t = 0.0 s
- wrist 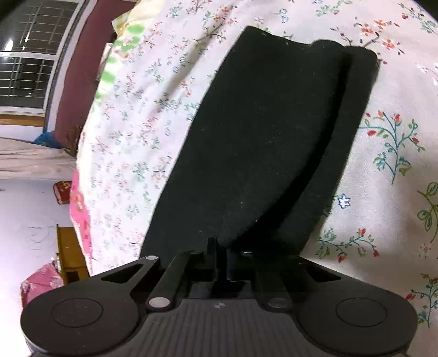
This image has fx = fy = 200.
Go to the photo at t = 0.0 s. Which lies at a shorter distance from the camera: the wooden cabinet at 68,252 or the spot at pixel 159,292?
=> the spot at pixel 159,292
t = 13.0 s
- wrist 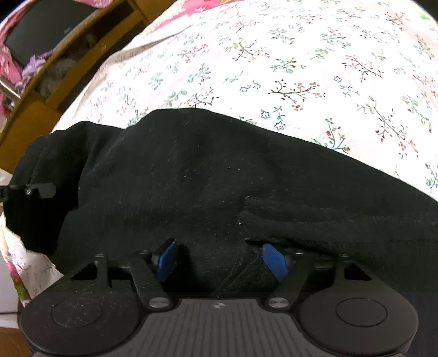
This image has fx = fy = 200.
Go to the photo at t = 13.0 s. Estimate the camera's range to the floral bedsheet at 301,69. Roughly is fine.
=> 0.20 meters
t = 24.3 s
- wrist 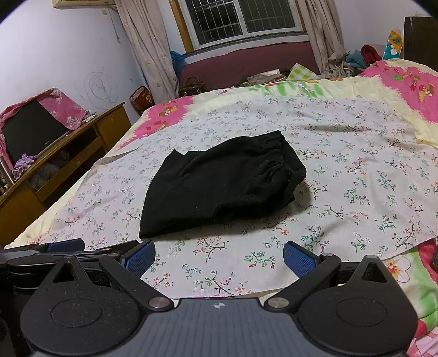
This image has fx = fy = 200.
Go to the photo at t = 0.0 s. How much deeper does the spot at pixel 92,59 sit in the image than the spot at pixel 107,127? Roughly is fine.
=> 0.78 meters
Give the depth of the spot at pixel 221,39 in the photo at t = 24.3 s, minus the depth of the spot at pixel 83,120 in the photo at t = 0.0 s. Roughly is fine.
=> 0.33 meters
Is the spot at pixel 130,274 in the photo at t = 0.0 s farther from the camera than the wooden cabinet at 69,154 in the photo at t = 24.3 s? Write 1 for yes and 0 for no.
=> 0
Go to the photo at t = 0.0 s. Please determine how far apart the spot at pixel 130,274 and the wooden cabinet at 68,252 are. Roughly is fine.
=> 1.47 meters
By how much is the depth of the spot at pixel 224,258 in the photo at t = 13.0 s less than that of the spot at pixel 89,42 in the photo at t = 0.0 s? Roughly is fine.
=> 1.01 meters
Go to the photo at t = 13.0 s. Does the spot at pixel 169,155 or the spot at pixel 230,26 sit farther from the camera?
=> the spot at pixel 230,26
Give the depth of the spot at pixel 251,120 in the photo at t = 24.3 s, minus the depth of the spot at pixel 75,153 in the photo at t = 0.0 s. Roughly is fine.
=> -0.96 meters
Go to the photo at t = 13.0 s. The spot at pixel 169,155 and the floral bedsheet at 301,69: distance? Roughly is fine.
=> 0.19 meters
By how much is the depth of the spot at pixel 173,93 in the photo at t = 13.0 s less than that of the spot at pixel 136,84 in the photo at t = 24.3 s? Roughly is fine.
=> 1.85 meters
